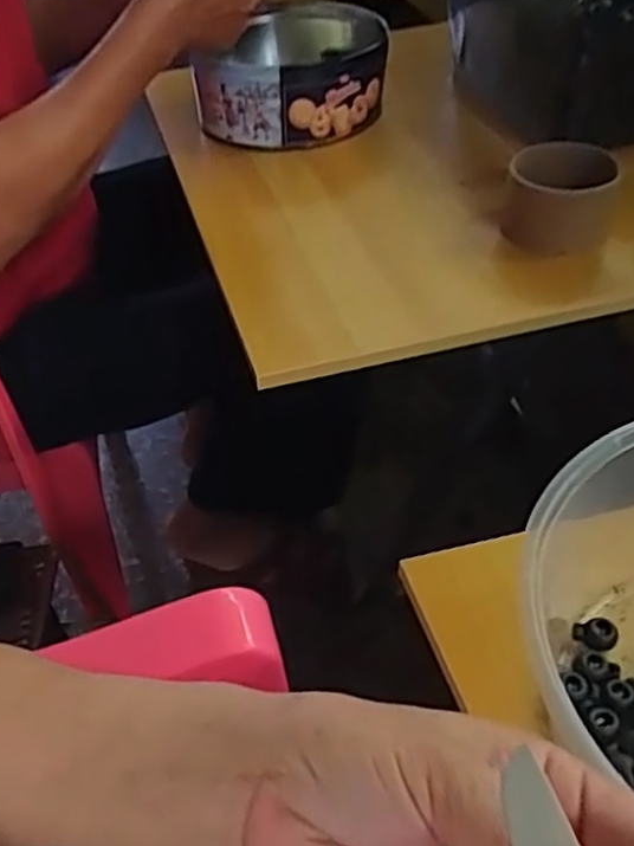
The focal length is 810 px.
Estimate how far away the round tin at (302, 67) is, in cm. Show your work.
Edge pixels: (191, 74), (385, 74)
Real size ≈ 19.6 cm
Apparent size = 385 - 191 = 194 px
Distance from the camera = focal length · real size / apparent size = 810 · 19.6 / 194 = 81.8 cm
